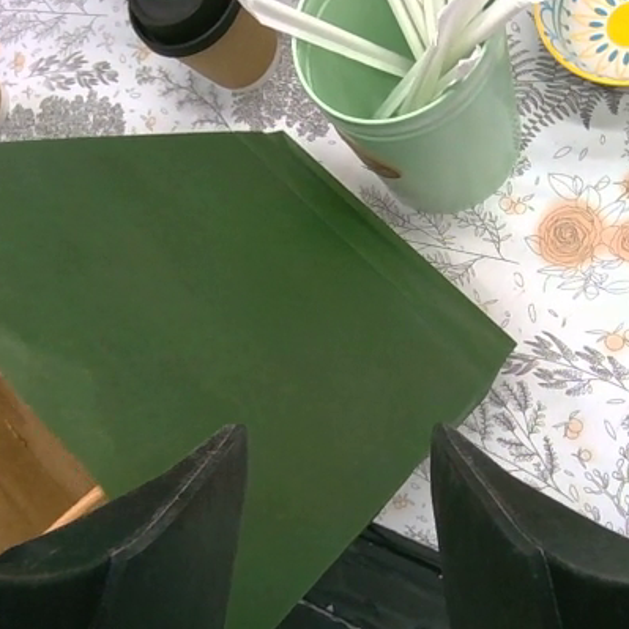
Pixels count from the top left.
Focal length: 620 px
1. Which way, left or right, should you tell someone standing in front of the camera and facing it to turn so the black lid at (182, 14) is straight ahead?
Right
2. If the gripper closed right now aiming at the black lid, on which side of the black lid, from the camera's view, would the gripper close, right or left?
Right
